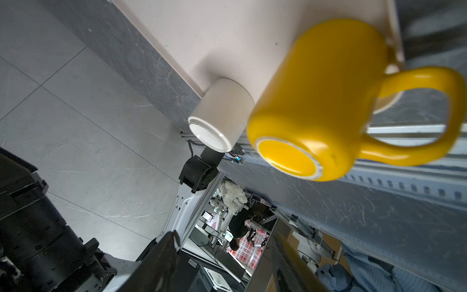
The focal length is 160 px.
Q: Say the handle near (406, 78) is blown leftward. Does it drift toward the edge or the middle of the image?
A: the middle
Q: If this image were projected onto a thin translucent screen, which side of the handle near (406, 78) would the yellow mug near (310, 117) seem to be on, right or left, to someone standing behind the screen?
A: right
